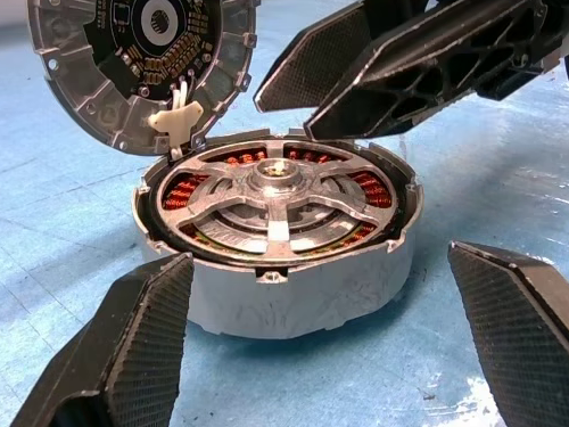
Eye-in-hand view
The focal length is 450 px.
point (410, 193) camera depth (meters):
0.139
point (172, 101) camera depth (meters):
0.155
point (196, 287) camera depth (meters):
0.117
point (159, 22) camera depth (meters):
0.142
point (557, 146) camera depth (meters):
0.240
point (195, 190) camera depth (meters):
0.147
